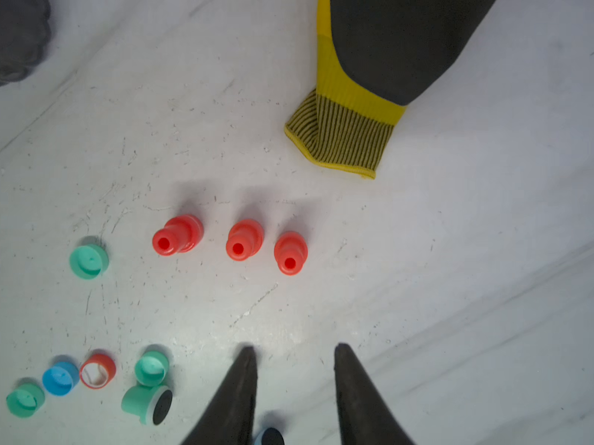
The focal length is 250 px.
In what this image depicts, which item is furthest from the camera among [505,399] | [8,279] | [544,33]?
[505,399]

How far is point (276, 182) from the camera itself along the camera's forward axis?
0.649 feet

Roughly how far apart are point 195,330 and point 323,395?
12.7 cm

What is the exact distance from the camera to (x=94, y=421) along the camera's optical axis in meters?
0.23

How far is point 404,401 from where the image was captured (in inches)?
9.13

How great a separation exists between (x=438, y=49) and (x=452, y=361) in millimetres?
235

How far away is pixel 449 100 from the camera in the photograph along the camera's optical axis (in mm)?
190

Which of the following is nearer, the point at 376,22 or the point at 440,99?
the point at 376,22

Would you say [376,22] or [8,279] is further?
[8,279]

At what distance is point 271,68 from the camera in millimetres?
184

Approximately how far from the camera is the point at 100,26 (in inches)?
6.95

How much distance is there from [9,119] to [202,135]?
14.8cm

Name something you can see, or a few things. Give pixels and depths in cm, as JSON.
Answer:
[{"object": "green stamp", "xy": [146, 405], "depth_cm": 20.3}]

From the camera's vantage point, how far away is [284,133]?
0.19 metres

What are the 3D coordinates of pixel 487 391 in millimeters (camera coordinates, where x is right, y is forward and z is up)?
(173, 232, -142)

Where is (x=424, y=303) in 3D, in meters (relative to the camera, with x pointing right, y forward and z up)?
(0.109, 0.217, -0.065)

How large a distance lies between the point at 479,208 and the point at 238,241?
0.19 meters

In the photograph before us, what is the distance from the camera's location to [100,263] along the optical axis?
7.99 inches
